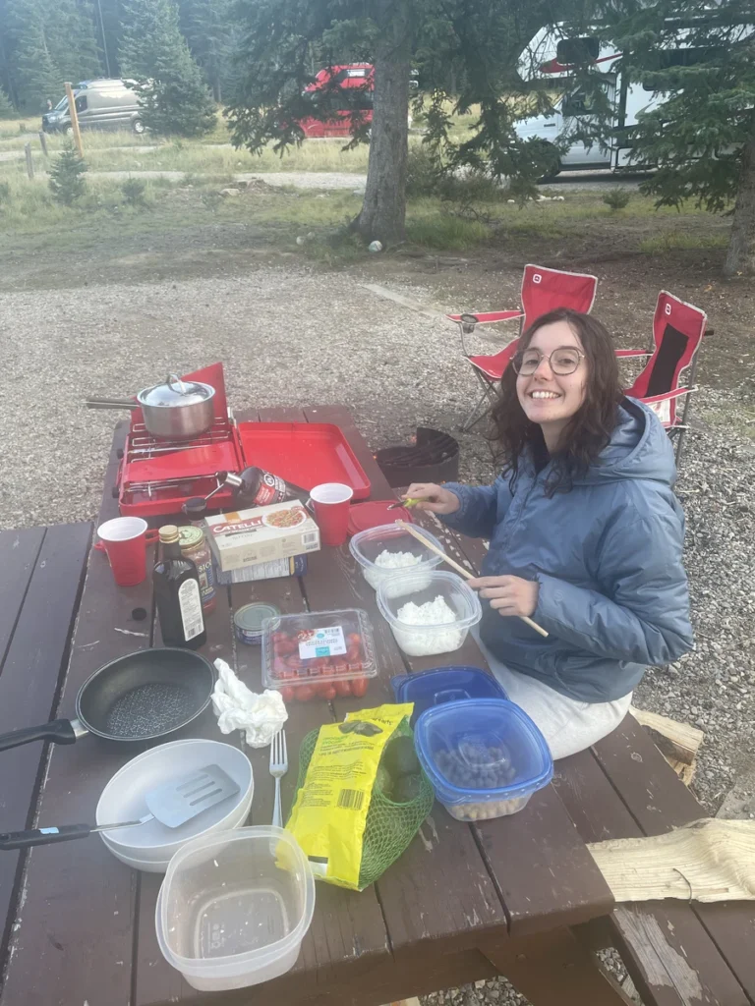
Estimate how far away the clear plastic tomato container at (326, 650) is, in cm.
169.8
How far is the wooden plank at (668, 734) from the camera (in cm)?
233.6
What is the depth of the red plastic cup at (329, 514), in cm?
221.5
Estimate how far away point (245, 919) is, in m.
1.179
